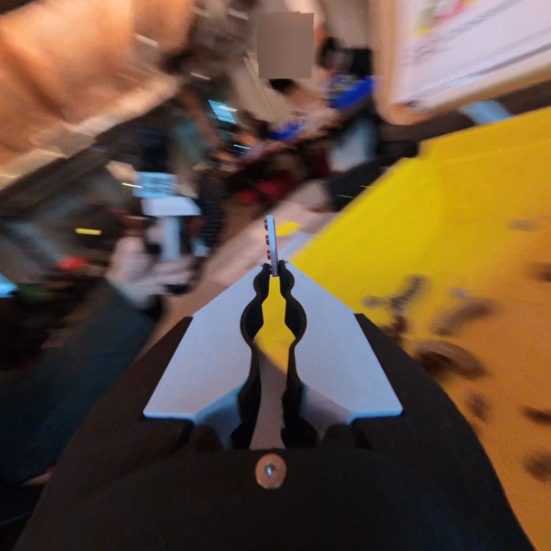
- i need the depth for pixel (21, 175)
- about 4.83 m
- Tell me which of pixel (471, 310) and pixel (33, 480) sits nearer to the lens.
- pixel (471, 310)
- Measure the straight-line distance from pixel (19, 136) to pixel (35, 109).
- about 0.55 m
